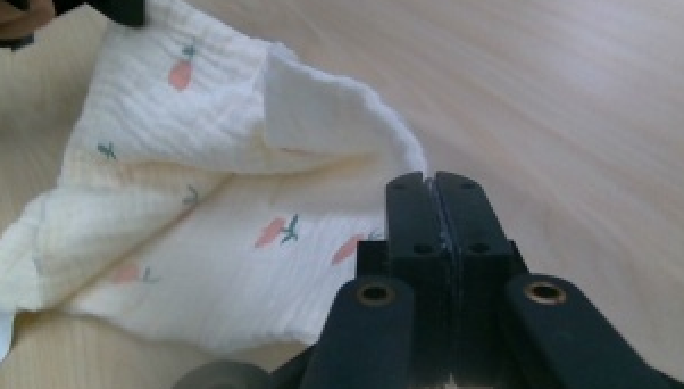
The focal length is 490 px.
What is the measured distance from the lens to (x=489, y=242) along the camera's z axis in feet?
0.259

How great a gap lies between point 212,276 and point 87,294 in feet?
0.211

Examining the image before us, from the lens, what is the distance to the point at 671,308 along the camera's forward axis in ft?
0.534

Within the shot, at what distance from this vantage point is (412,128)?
0.853 ft

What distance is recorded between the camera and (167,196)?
0.247 meters

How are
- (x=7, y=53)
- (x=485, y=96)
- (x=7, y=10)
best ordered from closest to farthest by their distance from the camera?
(x=485, y=96)
(x=7, y=10)
(x=7, y=53)

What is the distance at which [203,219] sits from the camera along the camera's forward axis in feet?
0.809

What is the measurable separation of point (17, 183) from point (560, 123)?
0.327 meters

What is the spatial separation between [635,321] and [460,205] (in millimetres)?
116

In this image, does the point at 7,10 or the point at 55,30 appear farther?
the point at 55,30

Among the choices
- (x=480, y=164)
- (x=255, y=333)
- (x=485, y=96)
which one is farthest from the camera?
(x=485, y=96)

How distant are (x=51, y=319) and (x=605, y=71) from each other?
0.986ft

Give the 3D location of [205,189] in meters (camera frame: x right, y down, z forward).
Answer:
(-0.067, -0.002, 0.250)

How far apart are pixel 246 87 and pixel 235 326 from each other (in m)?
0.103

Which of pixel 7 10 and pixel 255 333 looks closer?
pixel 255 333

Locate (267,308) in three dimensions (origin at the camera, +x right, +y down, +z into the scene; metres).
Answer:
(-0.030, 0.046, 0.204)

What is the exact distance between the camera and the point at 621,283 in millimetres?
174

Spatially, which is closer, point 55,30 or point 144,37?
point 144,37

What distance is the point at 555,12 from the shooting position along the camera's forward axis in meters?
0.291

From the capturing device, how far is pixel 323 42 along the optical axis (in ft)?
1.117

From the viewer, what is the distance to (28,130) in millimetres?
369

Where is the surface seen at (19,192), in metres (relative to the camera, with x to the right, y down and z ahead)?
(-0.199, -0.002, 0.322)

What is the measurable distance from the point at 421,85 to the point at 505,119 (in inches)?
2.27
